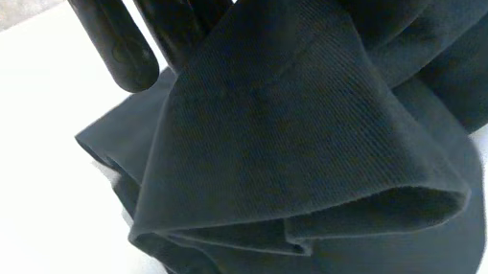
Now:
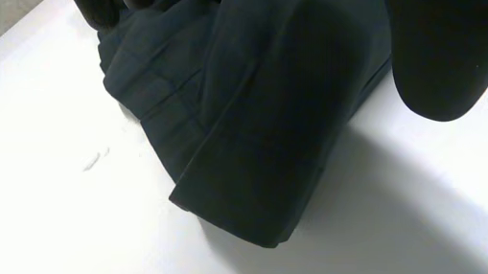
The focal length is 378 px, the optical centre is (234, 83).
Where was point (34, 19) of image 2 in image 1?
out of view
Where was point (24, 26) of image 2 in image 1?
out of view
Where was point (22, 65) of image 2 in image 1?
out of view
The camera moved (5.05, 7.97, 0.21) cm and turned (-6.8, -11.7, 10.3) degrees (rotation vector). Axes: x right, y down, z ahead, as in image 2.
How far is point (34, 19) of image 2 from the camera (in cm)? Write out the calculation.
Same point in image 1: out of view, so can't triangulate
Depth: about 66.8 cm
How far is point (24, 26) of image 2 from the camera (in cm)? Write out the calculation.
Same point in image 1: out of view, so can't triangulate
Depth: about 67.6 cm
